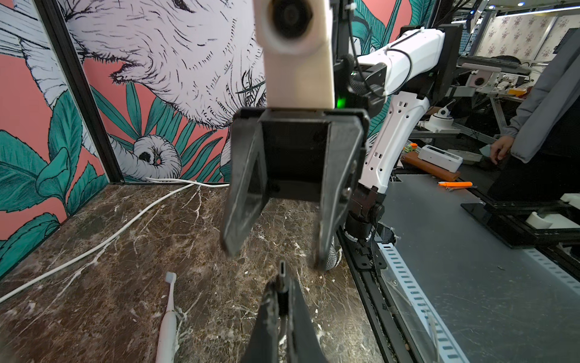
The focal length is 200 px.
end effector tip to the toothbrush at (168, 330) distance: 35 centimeters
